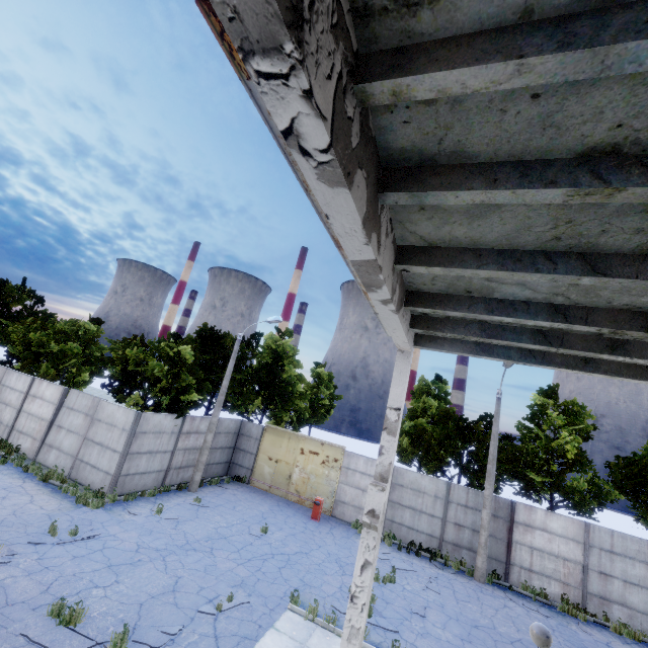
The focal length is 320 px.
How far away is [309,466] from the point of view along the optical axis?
20156 mm

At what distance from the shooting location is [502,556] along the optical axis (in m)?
15.7

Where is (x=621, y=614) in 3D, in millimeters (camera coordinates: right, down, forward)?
(12755, 12450, 13906)

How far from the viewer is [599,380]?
71.7 metres

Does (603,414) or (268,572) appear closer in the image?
(268,572)

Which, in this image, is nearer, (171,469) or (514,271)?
(514,271)

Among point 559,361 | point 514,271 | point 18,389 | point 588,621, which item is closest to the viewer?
point 514,271

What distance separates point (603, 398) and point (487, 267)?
8958 centimetres

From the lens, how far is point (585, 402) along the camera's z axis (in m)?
71.6

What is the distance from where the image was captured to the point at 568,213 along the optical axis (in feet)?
10.0

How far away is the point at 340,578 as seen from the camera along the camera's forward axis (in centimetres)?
1227

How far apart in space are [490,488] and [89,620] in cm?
1602

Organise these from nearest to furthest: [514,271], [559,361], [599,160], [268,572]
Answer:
[599,160]
[514,271]
[559,361]
[268,572]

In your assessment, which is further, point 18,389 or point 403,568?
point 18,389

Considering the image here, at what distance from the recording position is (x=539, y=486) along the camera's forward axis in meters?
17.9

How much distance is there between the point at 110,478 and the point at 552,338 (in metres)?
17.3

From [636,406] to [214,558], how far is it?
87966mm

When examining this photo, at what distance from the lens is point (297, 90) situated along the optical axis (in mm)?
1708

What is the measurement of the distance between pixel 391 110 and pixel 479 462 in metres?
20.7

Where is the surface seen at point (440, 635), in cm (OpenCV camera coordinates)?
(373, 992, 1033)

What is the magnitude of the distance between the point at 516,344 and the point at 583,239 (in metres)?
2.61

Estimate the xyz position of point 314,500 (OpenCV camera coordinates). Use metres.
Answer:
(-0.58, 10.60, 19.44)

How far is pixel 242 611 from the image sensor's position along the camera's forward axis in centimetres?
920
